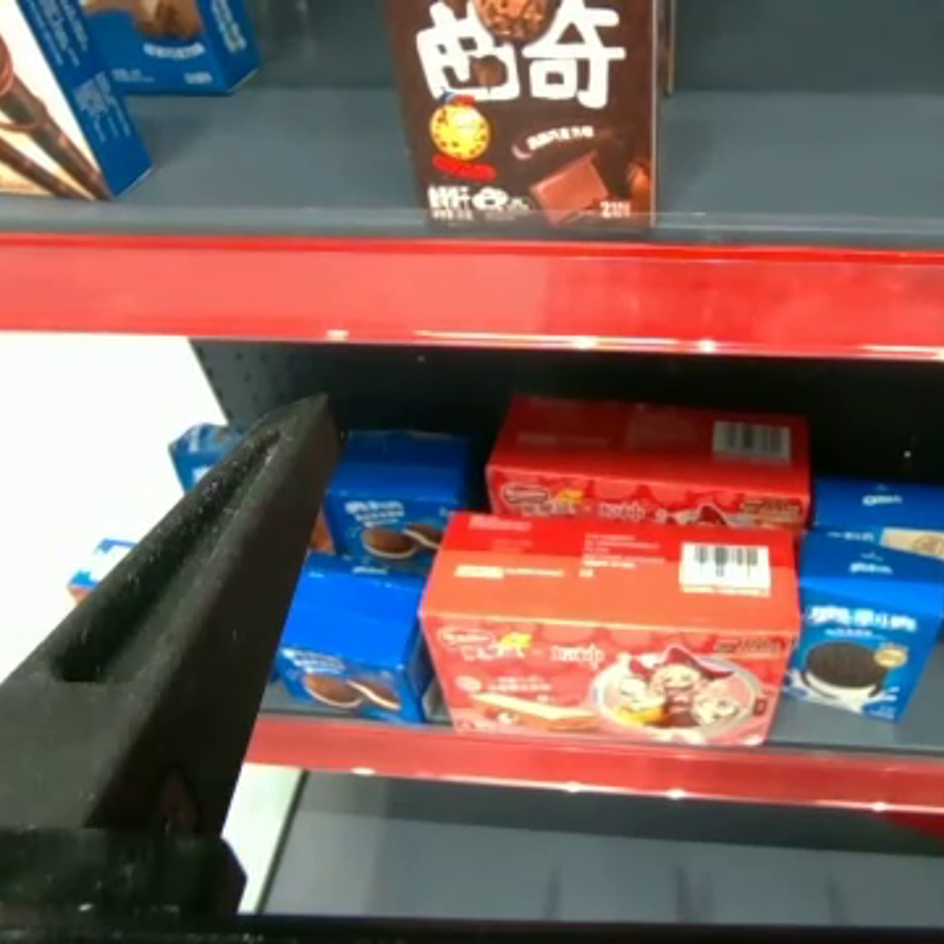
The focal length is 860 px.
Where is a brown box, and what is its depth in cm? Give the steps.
Location: (528, 74)
Edges: (405, 114), (656, 114)
Apparent size = 656 - 405 = 251 px
Physical size ~ 9.0 cm
Distance = focal length * physical size / apparent size = 860 * 9.0 / 251 = 30.8 cm
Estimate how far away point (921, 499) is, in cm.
61.9
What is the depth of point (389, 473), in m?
0.698
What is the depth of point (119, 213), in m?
0.362
